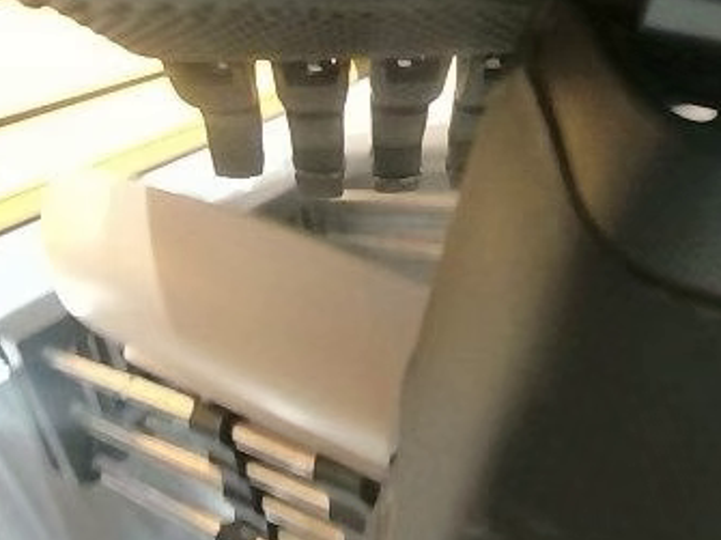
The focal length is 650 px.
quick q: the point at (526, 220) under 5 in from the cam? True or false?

true

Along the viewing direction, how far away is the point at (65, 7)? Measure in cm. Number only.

6.6

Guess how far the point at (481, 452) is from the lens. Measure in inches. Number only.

2.7

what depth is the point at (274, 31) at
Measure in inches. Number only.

2.8

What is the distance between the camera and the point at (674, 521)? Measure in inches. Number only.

2.7

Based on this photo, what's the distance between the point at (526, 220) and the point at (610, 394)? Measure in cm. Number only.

1.8

